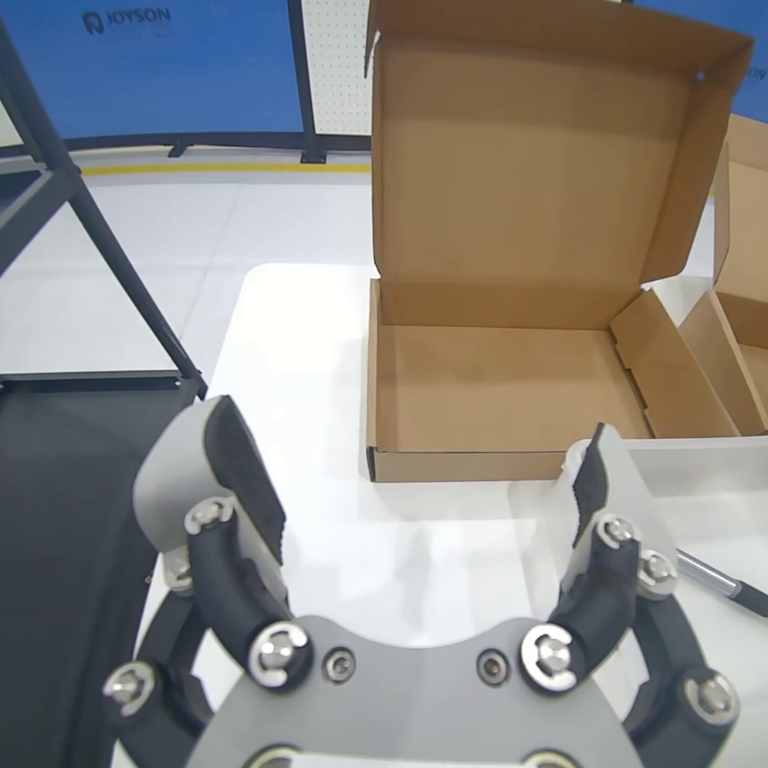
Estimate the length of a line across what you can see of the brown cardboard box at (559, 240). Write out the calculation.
Real size ≈ 32.1 cm
Endpoints: (374, 239), (691, 241)
Apparent size = √((691 - 374)² + (241 - 239)²) = 317 px
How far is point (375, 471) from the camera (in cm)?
32.1
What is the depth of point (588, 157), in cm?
34.6
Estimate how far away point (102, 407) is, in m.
0.601
